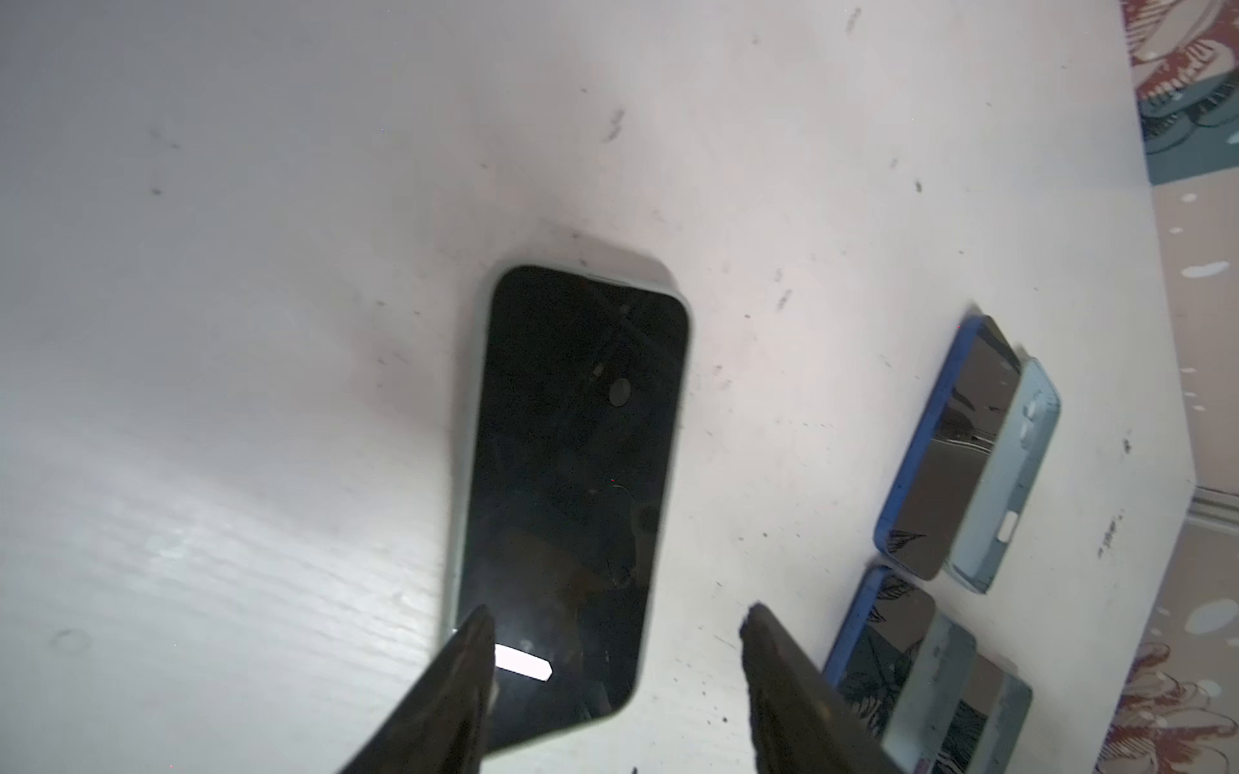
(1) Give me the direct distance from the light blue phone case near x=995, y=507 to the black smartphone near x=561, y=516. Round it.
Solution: 34 centimetres
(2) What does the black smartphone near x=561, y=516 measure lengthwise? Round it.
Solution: 15 centimetres
